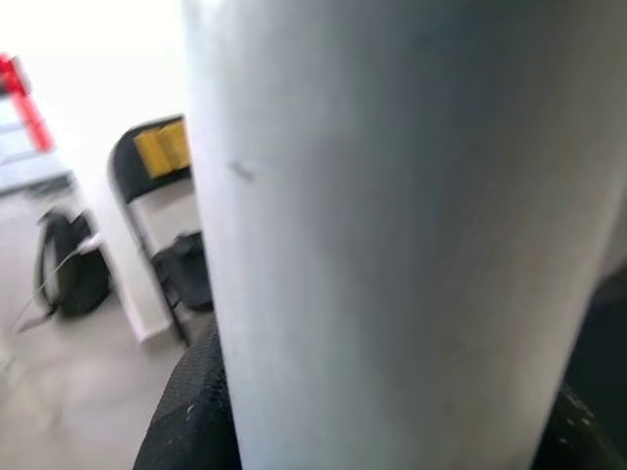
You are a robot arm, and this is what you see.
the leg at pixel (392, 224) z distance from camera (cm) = 5.0
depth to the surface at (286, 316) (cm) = 5.7
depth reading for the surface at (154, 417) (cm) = 6.0
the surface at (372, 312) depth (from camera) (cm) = 5.3
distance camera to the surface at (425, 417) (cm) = 6.0
